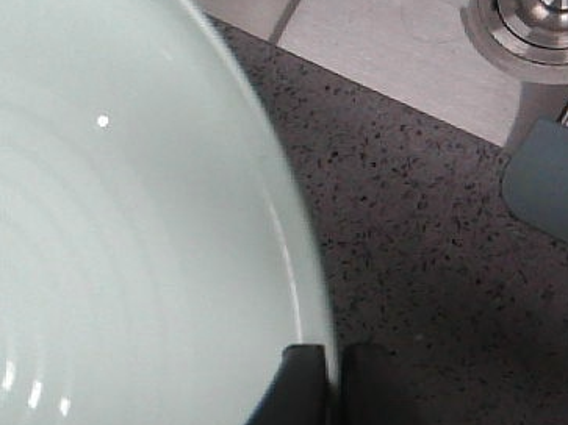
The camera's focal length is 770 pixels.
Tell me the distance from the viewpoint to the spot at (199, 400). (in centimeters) Around 13.5 cm.
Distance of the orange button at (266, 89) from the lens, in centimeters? I can't answer that: there isn't an orange button in the photo.
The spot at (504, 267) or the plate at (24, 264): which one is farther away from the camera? The spot at (504, 267).
